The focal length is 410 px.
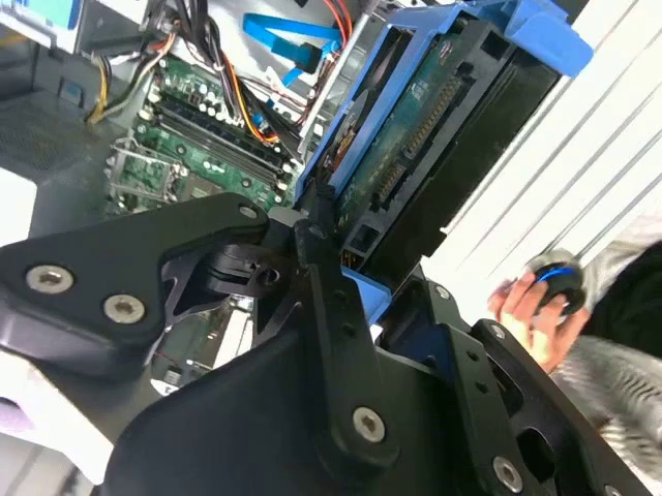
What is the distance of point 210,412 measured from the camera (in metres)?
0.064

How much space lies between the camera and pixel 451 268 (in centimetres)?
51.2

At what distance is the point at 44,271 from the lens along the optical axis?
0.223 feet

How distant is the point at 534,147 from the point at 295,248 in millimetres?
407

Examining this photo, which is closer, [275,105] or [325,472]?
[325,472]

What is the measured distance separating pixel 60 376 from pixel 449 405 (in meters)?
0.072

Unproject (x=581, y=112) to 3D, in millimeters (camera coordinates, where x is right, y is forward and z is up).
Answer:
(257, 413, 136)

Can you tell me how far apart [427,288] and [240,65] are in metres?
0.356

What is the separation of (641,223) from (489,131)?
747 mm

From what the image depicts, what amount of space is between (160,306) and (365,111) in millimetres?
125

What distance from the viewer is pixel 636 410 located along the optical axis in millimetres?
699

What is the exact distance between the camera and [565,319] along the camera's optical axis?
0.485 m

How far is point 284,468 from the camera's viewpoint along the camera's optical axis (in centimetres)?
6.2

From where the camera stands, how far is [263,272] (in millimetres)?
113

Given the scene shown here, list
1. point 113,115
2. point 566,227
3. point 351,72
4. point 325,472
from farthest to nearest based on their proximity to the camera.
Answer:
point 566,227 > point 113,115 > point 351,72 > point 325,472

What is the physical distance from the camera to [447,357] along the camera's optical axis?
9.6 cm

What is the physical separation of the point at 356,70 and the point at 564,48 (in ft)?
0.610

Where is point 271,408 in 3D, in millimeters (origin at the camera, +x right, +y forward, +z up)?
(-10, 70, -28)

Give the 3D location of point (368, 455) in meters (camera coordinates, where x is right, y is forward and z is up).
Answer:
(0.006, 0.061, -0.032)

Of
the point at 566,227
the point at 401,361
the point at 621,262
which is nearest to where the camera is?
the point at 401,361

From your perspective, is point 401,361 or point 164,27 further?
point 164,27

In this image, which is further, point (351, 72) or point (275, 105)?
point (275, 105)

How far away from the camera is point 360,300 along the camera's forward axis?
9.6cm
